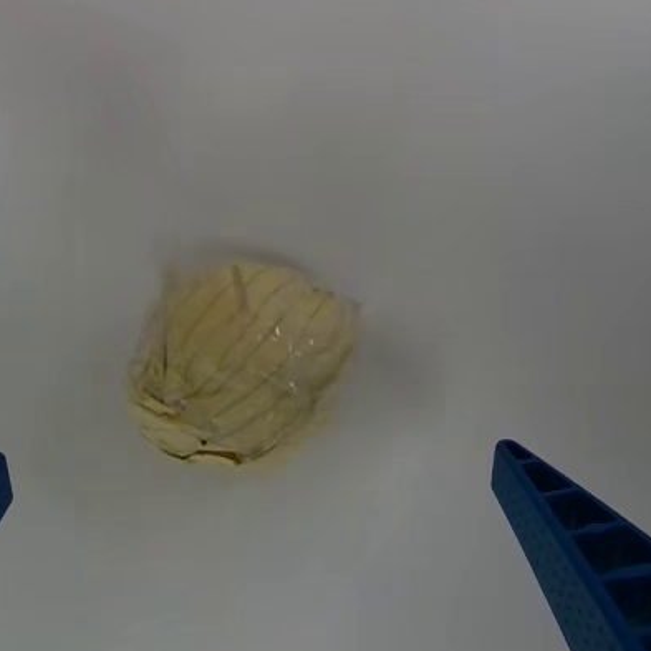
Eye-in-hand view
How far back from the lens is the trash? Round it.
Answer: 7in
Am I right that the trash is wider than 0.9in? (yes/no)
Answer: yes
